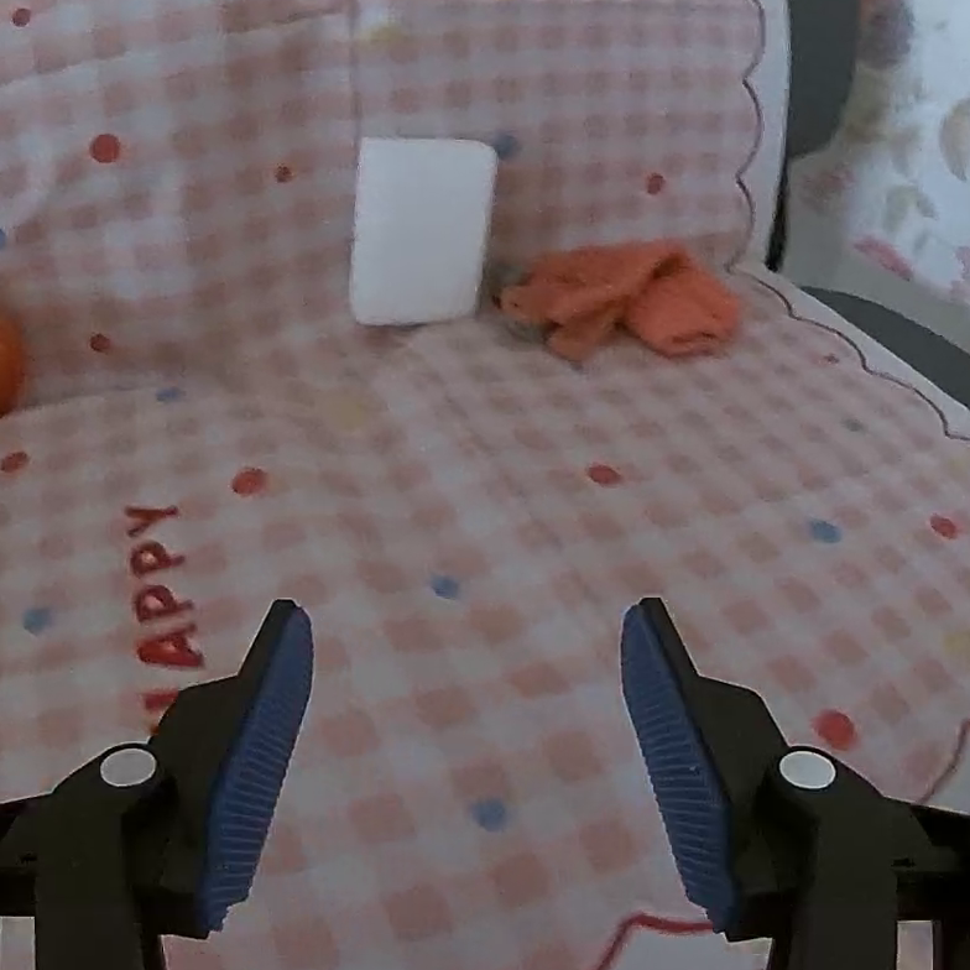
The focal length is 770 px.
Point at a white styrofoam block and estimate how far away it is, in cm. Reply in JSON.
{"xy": [424, 193], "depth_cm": 38.7}
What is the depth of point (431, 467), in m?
0.320
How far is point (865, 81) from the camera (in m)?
0.634
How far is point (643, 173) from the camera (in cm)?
46.8
